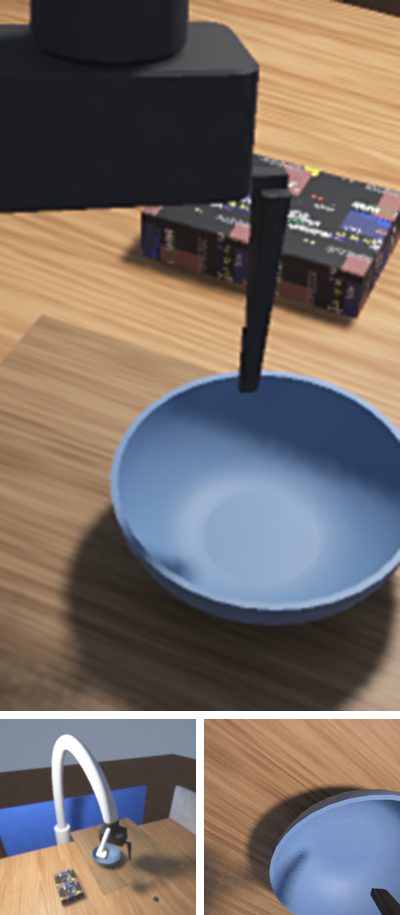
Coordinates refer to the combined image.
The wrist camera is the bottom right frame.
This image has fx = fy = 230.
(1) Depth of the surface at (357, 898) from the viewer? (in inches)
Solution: About 8.5 inches
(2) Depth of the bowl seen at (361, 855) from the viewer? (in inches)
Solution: About 8.2 inches
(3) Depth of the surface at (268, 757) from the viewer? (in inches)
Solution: About 6.3 inches
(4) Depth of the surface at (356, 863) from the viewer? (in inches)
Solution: About 8.4 inches
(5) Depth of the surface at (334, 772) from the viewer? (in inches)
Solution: About 6.6 inches
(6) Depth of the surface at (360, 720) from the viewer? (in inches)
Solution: About 5.9 inches
